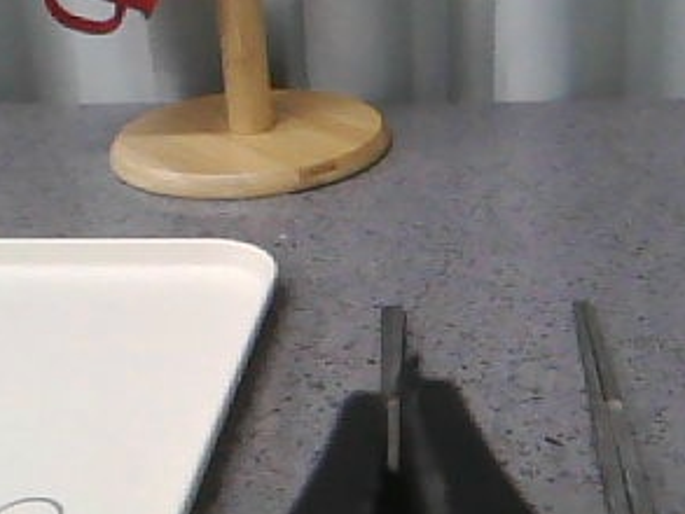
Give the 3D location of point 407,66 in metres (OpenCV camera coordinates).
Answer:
(0.040, -0.116, 0.692)

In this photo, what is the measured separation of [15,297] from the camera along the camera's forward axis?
1.562 ft

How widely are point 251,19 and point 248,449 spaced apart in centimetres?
28.3

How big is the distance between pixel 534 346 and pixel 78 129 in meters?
0.352

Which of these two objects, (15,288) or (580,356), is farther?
(15,288)

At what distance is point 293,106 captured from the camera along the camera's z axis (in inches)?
25.70

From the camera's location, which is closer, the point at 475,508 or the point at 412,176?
the point at 475,508

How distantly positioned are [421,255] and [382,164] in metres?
0.111

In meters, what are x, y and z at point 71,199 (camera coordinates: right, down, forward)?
(-0.134, -0.029, 0.576)

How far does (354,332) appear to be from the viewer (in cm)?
44.0

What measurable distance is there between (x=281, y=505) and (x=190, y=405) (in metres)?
0.064

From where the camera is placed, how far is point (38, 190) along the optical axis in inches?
23.15

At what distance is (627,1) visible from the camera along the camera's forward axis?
2.178 feet

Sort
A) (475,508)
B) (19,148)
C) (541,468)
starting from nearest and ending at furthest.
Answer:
(475,508) < (541,468) < (19,148)

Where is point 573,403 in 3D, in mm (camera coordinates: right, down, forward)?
(78, 49, 390)

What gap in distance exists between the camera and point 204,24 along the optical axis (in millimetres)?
702

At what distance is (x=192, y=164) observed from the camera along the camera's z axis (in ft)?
1.905

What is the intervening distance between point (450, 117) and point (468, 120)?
1.2 centimetres

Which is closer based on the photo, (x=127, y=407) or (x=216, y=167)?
(x=127, y=407)

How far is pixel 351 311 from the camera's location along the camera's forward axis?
456 millimetres

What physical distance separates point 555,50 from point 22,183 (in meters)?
0.307

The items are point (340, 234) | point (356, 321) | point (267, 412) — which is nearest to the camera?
point (267, 412)

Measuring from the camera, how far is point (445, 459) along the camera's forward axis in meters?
0.098
